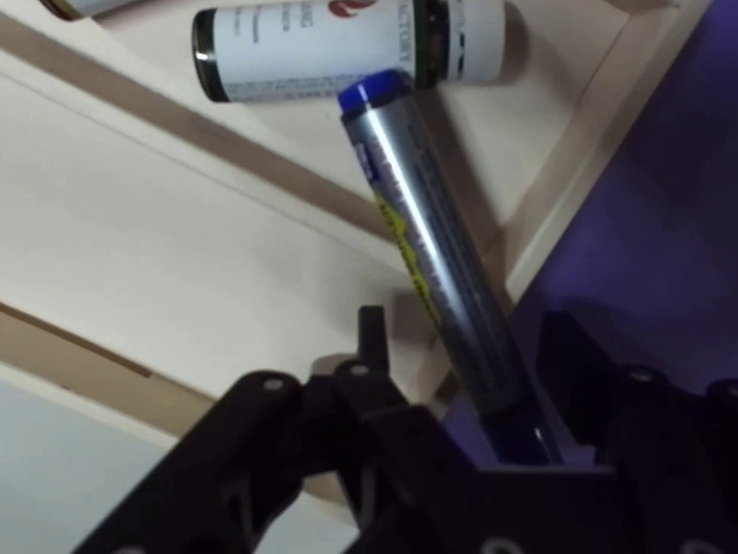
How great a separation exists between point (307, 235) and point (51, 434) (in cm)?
12.8

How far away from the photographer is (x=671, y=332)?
189 mm

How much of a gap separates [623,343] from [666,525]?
12.6cm

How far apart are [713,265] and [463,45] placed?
0.358ft

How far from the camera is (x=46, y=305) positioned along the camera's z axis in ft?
0.62

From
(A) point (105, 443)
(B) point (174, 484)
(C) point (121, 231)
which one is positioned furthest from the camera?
(A) point (105, 443)

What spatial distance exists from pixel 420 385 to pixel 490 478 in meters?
0.10

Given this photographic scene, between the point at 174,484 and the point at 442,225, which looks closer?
the point at 174,484

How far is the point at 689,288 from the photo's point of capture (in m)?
0.18

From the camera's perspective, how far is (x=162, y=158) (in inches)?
6.76

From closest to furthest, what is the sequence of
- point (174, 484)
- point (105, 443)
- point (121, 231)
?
point (174, 484), point (121, 231), point (105, 443)

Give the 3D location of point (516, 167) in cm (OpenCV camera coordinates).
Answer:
(4.4, -3.3, 17.0)

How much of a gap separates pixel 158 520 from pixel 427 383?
11.4 centimetres

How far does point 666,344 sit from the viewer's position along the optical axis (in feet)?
0.62

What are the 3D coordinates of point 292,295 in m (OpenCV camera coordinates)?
(-0.025, 0.006, 0.186)

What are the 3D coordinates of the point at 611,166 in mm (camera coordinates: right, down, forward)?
(73, -33, 171)

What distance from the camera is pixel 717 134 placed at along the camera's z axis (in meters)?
0.17

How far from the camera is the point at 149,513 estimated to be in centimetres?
8.2

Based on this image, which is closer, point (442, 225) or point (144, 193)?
point (442, 225)

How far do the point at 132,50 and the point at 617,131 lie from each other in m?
0.13

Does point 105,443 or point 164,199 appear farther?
point 105,443

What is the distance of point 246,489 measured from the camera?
97 millimetres

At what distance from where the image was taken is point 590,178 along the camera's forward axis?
146 millimetres
